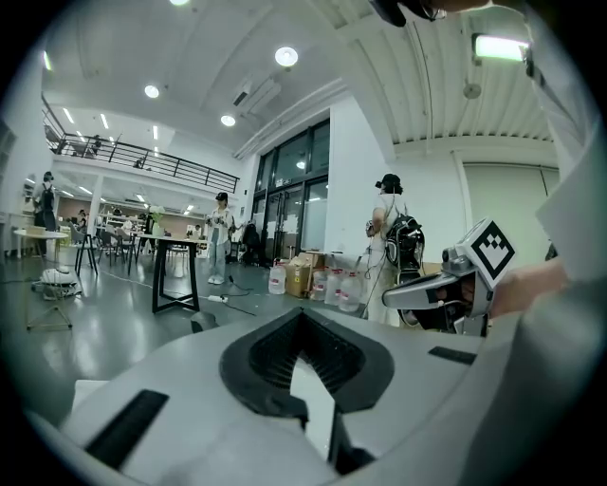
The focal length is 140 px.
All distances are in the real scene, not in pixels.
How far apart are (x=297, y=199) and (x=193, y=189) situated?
13.178ft

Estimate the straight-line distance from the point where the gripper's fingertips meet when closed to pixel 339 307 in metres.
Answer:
2.014

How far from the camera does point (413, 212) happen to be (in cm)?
177.0

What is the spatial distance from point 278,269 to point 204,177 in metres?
5.152

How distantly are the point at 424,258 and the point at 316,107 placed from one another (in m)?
4.527

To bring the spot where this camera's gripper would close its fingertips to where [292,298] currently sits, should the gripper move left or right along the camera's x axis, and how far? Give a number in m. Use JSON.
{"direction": "left", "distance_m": 0.108}

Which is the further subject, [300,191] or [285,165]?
[285,165]

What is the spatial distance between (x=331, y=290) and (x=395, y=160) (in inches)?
93.44

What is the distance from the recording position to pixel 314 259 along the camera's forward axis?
7.669 ft

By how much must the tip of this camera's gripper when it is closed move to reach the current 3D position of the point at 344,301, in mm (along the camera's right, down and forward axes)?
(598, 804, 1631)

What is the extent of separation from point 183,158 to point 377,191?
21.158 feet

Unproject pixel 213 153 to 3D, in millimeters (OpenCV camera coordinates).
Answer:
(-3612, -3555, 4972)

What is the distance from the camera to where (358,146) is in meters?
2.407

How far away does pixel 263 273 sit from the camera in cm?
352.3

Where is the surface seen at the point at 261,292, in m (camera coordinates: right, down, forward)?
(-0.602, 0.890, 2.129)

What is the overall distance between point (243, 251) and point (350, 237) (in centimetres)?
384.0

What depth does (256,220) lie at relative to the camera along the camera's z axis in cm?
504.6

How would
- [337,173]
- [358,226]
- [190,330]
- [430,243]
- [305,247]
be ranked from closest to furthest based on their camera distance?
[190,330] → [430,243] → [358,226] → [337,173] → [305,247]

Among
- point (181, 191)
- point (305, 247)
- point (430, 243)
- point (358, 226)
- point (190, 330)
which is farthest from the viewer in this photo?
point (181, 191)

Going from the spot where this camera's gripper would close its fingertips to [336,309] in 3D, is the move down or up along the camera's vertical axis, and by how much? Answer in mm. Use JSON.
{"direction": "down", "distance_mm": 923}

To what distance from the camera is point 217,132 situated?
449.7cm

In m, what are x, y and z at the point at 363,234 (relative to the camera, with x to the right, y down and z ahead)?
(1.076, -0.035, 2.240)

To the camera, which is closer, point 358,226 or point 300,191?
point 358,226

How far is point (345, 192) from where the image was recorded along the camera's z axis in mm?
2528

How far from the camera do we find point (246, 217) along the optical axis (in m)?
5.144

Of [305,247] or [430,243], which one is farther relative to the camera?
[305,247]

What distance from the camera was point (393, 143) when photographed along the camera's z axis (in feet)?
6.134
